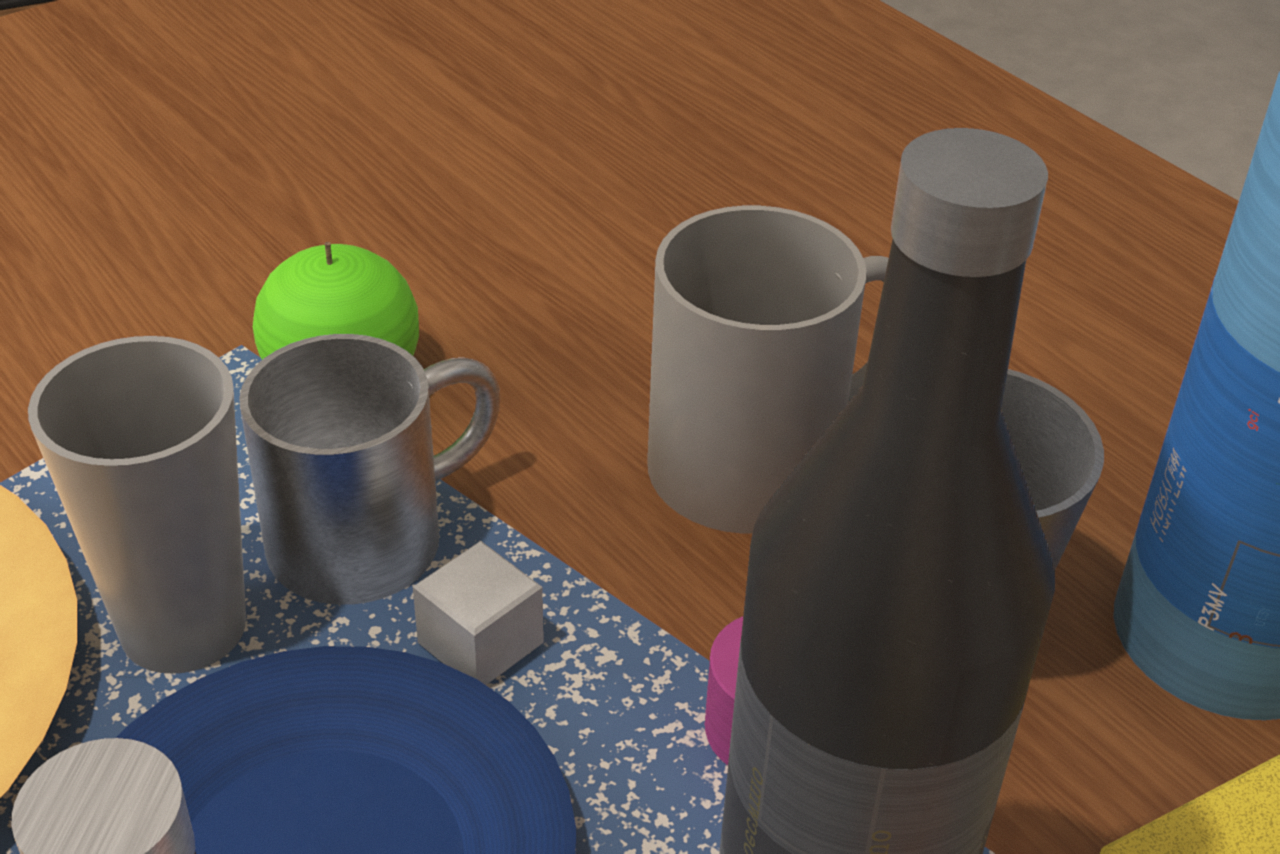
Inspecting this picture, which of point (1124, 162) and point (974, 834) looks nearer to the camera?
point (974, 834)

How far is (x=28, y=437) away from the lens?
2.376 ft

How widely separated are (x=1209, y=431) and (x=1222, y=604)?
6.8 centimetres

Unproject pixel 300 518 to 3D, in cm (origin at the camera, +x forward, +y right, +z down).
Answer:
(62.8, -12.6, 3.4)

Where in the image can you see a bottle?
[903, 550]

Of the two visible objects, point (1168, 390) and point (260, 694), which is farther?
point (1168, 390)

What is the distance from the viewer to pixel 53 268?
815 millimetres

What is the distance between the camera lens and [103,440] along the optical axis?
60.7cm

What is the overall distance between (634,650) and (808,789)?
0.213 metres

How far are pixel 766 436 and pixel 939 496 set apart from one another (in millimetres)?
277

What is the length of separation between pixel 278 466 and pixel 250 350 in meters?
0.172

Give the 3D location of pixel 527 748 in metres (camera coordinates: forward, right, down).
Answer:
(0.587, -0.039, 0.112)

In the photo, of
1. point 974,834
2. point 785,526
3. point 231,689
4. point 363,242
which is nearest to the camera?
point 785,526

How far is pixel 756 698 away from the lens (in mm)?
435

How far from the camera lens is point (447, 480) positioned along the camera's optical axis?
711 millimetres

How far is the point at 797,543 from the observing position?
1.324 feet

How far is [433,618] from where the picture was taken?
621mm

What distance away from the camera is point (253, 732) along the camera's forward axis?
1.961 feet

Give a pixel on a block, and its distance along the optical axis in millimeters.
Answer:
[479, 613], 610 millimeters
